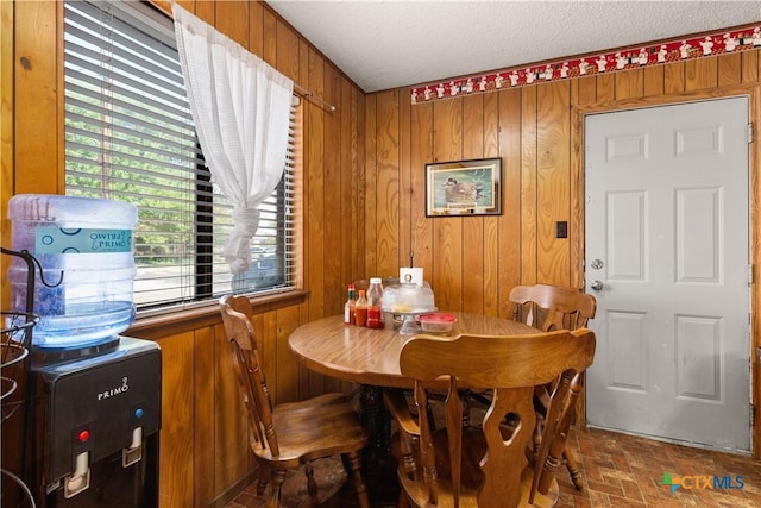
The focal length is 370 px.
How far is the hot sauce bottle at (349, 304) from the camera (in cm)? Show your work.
Edges: (351, 283), (348, 324)
True span: about 21.5 cm
Span in pixels = sqrt((351 - 348)^2 + (324 - 283)^2) = 41 px
Depth = focal length * true span / span in pixels = 370 * 21.5 / 41 = 194.0 cm
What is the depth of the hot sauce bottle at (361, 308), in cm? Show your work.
Edges: (360, 289), (360, 326)
True span: about 19.2 cm
Span in pixels = 326 - 289 = 37 px
Depth = focal length * true span / span in pixels = 370 * 19.2 / 37 = 192.0 cm
